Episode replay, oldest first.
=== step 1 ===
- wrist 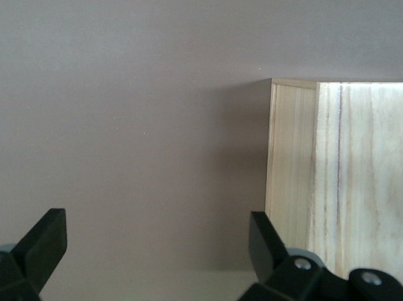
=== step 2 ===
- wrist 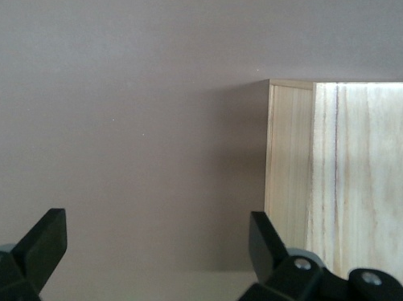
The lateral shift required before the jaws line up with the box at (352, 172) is 0.246 m right.
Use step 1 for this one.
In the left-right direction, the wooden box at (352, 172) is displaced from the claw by 0.244 m right.
